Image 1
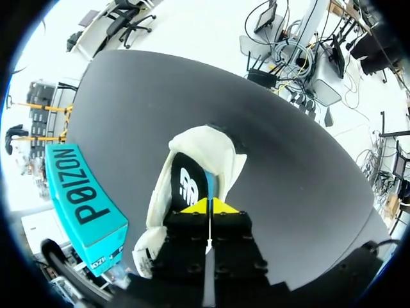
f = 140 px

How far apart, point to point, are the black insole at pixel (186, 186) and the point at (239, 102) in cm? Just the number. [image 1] 15.3
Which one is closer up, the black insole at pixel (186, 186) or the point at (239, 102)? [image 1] black insole at pixel (186, 186)
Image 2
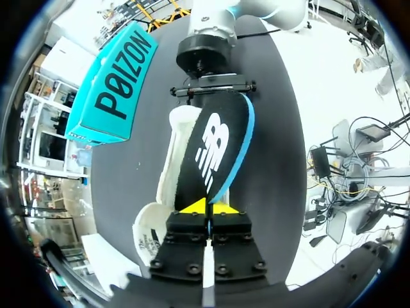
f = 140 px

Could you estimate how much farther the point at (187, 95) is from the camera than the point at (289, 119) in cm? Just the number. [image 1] 3.9
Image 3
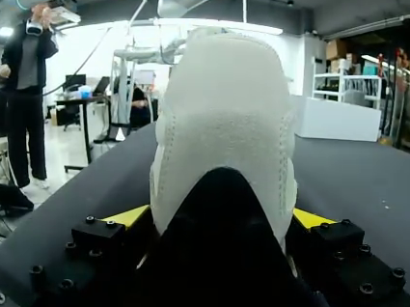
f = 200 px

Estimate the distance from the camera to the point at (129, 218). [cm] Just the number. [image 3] 9.1
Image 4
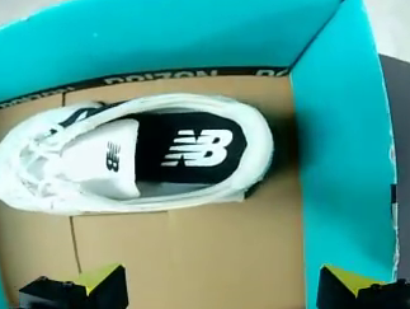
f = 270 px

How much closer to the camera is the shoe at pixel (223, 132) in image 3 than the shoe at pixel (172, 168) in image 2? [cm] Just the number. 10.0
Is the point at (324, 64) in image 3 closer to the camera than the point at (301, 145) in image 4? No.
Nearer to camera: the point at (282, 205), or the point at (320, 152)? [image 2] point at (282, 205)
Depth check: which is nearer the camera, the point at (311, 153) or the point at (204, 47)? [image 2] point at (204, 47)
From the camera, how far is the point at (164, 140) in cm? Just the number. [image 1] 23.9
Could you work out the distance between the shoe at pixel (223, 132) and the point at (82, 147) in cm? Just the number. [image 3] 311.6
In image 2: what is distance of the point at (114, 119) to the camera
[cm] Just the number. 27.7
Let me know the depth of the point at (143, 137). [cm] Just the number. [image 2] 30.8
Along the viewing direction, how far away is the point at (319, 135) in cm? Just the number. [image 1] 17.3
